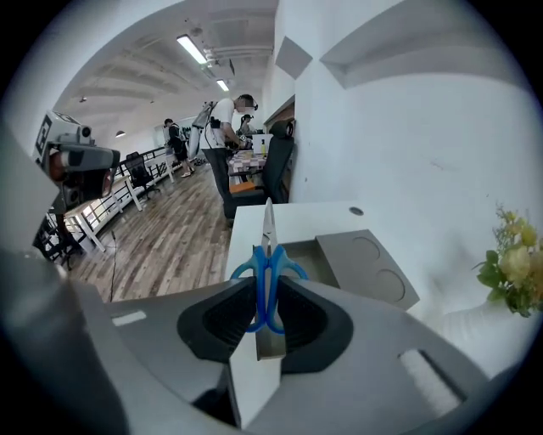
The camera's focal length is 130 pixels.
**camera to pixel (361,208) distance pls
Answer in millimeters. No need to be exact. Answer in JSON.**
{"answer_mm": 537}

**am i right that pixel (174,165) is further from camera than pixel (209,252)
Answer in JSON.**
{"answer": true}

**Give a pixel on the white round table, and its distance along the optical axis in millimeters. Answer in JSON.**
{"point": null, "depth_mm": null}

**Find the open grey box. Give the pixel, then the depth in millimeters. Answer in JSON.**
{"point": [344, 265], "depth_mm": 254}

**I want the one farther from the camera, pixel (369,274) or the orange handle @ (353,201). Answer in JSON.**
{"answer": null}

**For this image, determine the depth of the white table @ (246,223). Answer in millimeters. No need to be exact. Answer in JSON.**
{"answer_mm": 456}

